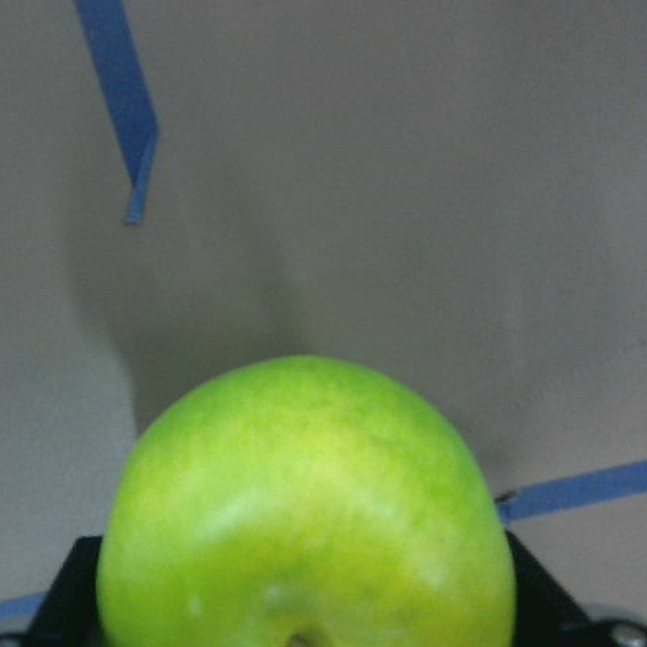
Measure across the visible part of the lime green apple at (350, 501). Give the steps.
True size ≈ 7.7 cm
Opposite edges: (115, 501), (492, 501)
Size in pixels = 492 - 115 = 377 px
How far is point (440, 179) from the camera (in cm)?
14.3
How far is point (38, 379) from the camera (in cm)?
16.2
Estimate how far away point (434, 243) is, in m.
0.148
